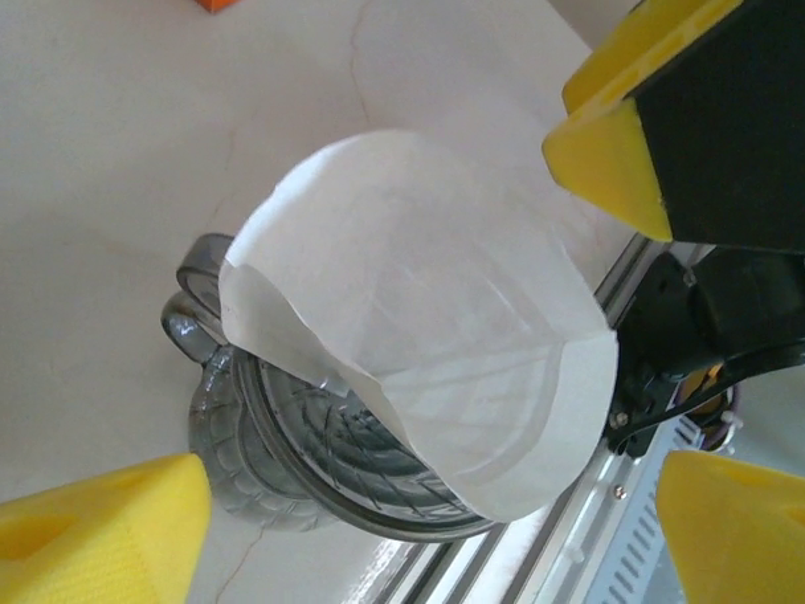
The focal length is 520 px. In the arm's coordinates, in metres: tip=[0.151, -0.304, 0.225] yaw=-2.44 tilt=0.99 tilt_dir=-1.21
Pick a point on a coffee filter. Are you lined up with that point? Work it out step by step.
Coffee filter: pixel (424, 352)
Spot straight below the gripper: (355, 496)
Offset right in the picture ≈ 0.032 m
Offset up in the picture ≈ 0.050 m
Picture right, in the arm's axes = (cos(yaw), sin(yaw)) = (cos(-2.44), sin(-2.44)) = (-0.764, -0.645)
Picture up, in the arm's axes = (-sin(yaw), cos(yaw)) = (0.645, -0.764)
Move = offset right * picture right + offset up * picture up = 0.032 * (-0.764, -0.645) + 0.050 * (0.645, -0.764) = (0.008, -0.059) m
Goal = tip + move = (0.151, -0.304) + (0.008, -0.059) = (0.159, -0.363) m
Distance to move = sqrt(0.008^2 + (-0.059)^2) = 0.060 m
Lined up (within 0.02 m)? 0.060 >= 0.02, so no
